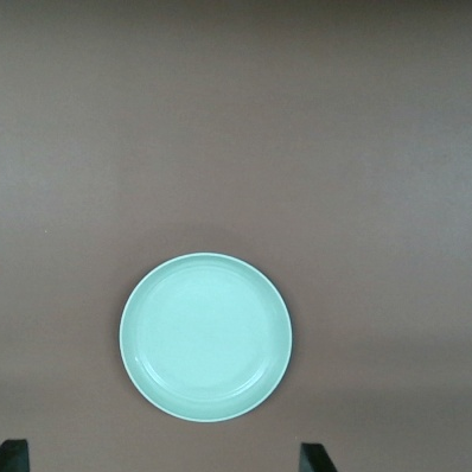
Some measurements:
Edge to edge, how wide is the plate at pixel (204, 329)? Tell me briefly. The plate at pixel (204, 329): about 197 mm.
